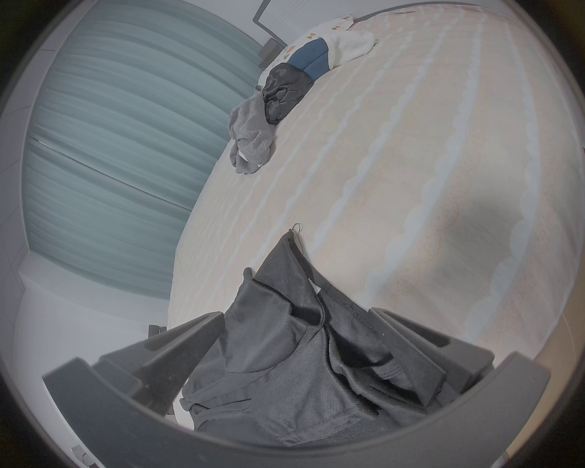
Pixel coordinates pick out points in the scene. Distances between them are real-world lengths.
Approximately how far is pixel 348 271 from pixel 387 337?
0.07 metres

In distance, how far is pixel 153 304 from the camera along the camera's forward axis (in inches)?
66.97

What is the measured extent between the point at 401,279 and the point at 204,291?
1.486 ft

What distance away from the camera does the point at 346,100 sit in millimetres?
212

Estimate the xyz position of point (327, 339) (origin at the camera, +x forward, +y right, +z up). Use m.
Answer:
(0.119, 0.031, -0.090)

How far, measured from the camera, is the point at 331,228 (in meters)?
0.16

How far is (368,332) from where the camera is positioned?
102mm

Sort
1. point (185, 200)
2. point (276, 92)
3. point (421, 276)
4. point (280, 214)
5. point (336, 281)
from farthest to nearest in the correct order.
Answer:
1. point (185, 200)
2. point (276, 92)
3. point (280, 214)
4. point (336, 281)
5. point (421, 276)

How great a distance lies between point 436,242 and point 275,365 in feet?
0.63

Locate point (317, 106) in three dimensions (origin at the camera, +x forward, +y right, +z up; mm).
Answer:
(272, 52, 266)

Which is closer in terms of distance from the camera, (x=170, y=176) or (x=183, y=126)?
(x=183, y=126)

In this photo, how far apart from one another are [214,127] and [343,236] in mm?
1531

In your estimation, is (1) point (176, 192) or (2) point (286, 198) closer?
(2) point (286, 198)

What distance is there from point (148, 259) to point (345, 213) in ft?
7.30

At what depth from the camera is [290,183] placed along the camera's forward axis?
24.4 cm

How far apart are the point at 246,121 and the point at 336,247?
1.172 feet

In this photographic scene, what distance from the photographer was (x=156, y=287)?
171.6 cm

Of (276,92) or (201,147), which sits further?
(201,147)

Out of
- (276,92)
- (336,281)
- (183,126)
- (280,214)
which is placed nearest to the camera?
(336,281)

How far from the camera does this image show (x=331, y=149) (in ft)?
0.66

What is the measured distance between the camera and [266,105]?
368 millimetres

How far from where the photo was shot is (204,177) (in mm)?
1322

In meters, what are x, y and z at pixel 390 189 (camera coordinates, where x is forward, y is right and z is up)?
(0.128, 0.090, 0.041)
